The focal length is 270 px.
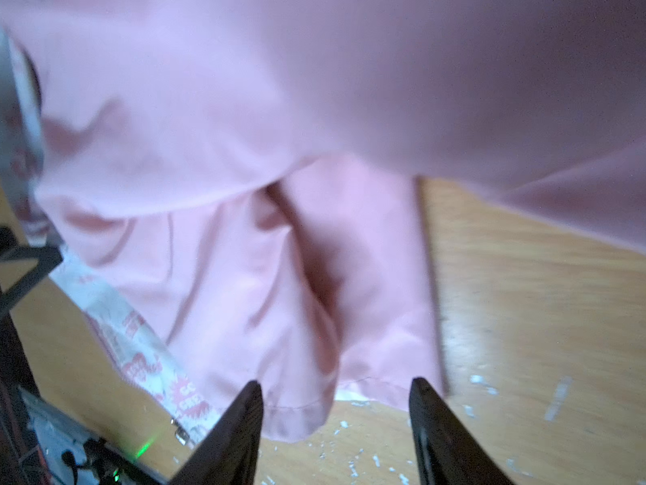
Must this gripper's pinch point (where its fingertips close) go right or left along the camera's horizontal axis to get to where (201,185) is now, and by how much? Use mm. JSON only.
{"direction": "left", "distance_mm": 70}

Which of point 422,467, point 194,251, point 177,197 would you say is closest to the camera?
point 422,467

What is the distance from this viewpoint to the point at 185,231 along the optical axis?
0.622 feet

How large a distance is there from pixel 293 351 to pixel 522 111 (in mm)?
174

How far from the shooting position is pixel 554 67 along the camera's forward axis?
0.114 m

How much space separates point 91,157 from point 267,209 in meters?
0.115

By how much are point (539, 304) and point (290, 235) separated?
0.142 m

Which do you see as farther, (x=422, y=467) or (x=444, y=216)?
(x=444, y=216)

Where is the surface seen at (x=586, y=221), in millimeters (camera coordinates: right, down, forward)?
(126, -9, 124)

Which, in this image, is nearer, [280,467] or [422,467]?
[422,467]

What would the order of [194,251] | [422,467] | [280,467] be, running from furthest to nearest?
[280,467] → [194,251] → [422,467]

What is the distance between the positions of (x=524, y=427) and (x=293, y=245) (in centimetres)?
17.8

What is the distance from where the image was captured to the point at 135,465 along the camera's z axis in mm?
428

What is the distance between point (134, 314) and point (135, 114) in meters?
0.219

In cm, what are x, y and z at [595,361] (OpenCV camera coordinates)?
(14.5, 5.9, 13.9)

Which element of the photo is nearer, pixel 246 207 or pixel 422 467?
pixel 422 467

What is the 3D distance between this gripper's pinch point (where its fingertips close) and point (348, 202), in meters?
0.099

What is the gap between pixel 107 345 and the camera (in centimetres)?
35.4

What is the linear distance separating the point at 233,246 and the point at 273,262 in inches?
1.09

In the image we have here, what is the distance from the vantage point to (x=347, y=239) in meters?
0.169

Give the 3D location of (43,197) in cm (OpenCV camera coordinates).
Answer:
(-19.2, -3.0, 19.3)

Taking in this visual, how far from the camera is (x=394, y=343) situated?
18.2 cm

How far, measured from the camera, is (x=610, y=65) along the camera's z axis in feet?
0.351

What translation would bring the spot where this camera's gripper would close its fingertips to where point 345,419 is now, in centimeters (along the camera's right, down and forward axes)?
(1.7, 8.8, 13.0)

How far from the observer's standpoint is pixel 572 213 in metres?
0.126

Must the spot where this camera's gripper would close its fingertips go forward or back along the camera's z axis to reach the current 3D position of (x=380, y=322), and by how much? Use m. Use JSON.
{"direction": "forward", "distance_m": 0.087}

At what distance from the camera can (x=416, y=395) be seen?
0.279ft
